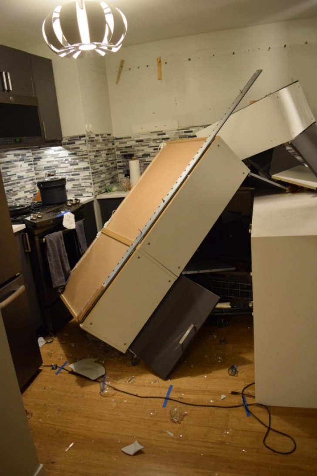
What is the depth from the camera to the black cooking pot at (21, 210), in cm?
279.9
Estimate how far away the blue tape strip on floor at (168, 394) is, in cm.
206.5
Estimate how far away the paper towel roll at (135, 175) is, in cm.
391.8
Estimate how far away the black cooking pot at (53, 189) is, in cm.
309.0
